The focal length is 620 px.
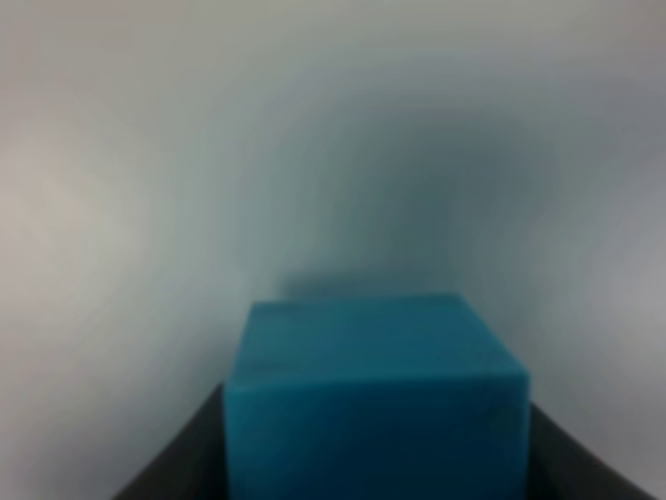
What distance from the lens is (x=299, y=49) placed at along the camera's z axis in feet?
0.445

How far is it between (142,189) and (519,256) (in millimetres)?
86

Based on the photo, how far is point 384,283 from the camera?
0.468ft

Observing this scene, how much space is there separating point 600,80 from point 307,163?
7.0 centimetres

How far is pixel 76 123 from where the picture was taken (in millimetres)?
132

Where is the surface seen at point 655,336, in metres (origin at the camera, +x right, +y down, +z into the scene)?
(0.077, 0.020, 0.150)

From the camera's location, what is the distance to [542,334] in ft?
0.486

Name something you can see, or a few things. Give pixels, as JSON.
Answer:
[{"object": "blue cube", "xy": [375, 401]}]

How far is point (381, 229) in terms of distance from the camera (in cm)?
14.2

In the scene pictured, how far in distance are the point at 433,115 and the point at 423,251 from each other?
0.031 m

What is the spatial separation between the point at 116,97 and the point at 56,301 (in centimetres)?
4.5

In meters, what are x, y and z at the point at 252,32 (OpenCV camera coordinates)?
(-0.017, -0.047, 0.135)

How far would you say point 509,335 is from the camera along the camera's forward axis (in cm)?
14.7

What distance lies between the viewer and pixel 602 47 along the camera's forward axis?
0.470 ft

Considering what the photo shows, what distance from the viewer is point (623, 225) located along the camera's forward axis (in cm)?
14.7
